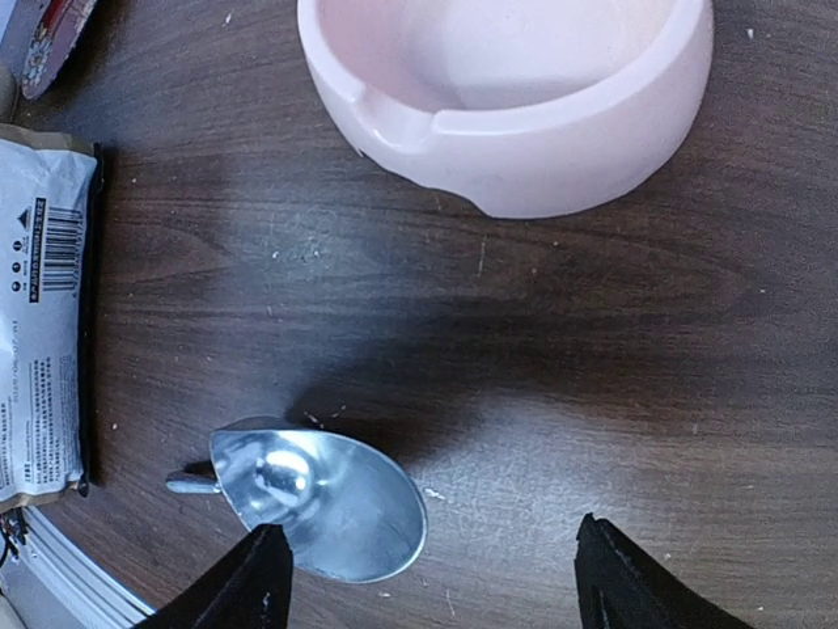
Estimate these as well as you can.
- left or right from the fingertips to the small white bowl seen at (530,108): Right.
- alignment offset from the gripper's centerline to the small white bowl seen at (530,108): Right by 2.6 cm and up by 9.3 cm.
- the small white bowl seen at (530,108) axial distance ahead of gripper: 5.6 cm.
